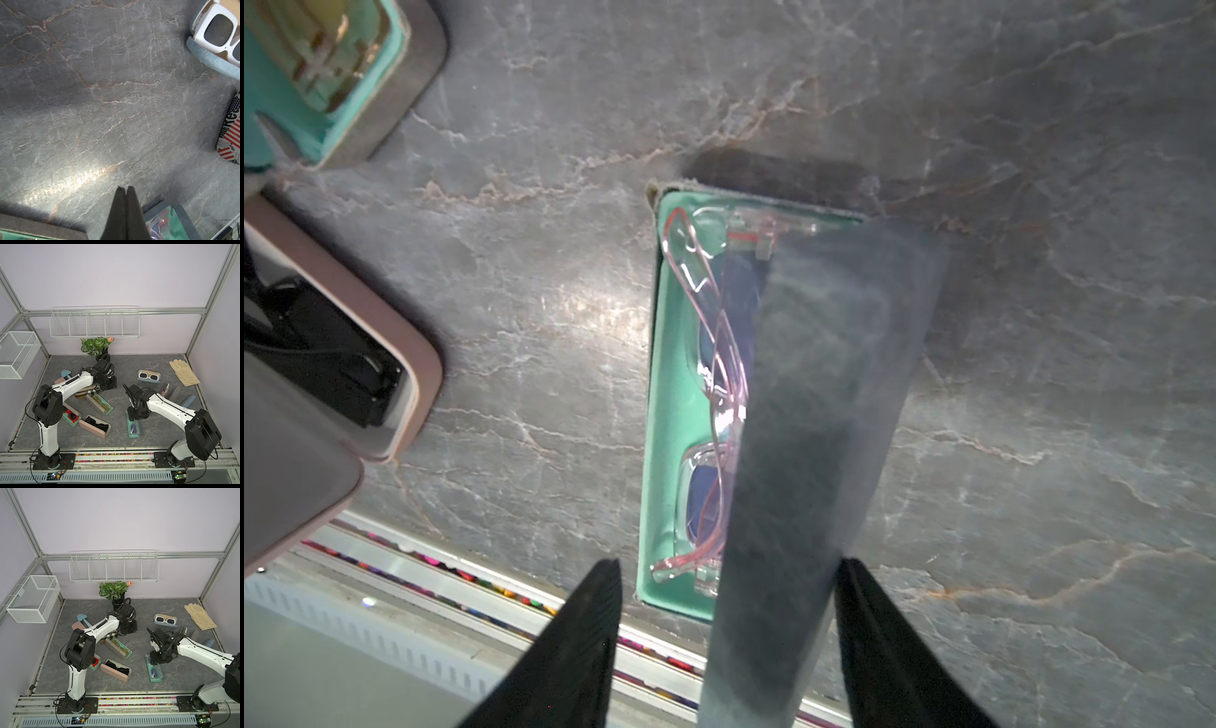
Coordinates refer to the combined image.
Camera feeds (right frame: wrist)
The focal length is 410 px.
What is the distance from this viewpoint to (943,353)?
13.2 centimetres

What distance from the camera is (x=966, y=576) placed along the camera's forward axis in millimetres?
164

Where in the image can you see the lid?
(826, 392)

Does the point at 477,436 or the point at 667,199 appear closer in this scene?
the point at 667,199

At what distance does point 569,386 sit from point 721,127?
0.348 ft

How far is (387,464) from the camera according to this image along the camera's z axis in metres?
0.20

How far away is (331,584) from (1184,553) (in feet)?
1.42

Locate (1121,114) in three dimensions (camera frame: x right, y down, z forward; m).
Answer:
(0.098, -0.058, 0.102)

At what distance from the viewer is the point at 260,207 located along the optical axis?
149 millimetres

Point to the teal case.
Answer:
(661, 380)

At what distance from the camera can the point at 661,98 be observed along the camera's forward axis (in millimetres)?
118

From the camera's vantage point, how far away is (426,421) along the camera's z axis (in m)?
0.18

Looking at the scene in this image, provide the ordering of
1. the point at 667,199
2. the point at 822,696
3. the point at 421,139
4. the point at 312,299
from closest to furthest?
1. the point at 667,199
2. the point at 421,139
3. the point at 312,299
4. the point at 822,696

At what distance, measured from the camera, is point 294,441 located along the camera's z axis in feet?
0.54

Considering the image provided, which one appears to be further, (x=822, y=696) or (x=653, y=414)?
(x=822, y=696)

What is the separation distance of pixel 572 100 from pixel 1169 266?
0.18 m

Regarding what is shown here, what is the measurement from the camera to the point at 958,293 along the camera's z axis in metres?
0.12

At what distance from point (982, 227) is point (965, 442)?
0.07 m

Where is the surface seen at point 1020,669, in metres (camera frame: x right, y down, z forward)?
(0.123, 0.121, 0.178)
